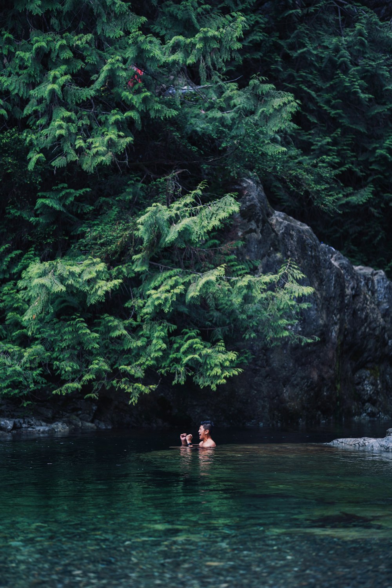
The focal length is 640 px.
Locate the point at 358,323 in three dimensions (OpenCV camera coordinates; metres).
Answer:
(5.57, 1.02, 21.98)

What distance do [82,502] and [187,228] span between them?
8.77 meters

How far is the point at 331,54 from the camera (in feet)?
79.6

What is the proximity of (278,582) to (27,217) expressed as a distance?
14322mm

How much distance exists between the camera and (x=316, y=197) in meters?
21.3

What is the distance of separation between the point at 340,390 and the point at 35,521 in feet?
52.4

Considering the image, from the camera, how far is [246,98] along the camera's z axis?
18.6 meters

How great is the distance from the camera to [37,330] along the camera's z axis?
15625 millimetres

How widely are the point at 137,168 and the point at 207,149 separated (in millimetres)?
2319

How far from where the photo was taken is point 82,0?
1675 centimetres

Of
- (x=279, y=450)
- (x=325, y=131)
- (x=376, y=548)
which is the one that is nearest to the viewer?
(x=376, y=548)

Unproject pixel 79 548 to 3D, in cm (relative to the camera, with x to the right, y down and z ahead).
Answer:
(-96, 209, 528)

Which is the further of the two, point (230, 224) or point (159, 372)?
point (230, 224)

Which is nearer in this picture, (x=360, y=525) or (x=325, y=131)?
(x=360, y=525)

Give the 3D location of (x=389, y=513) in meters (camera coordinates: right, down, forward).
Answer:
(1.97, 2.23, 6.53)

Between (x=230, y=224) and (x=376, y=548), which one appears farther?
(x=230, y=224)

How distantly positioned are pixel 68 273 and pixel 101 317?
5.55ft

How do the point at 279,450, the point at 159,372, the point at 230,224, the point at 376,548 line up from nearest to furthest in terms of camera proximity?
the point at 376,548 → the point at 279,450 → the point at 159,372 → the point at 230,224

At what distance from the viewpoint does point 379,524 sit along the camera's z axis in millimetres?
6051

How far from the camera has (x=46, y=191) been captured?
1755 cm

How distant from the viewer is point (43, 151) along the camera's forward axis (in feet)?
56.0

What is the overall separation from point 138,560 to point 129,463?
5528 mm

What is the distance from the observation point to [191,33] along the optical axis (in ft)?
60.6
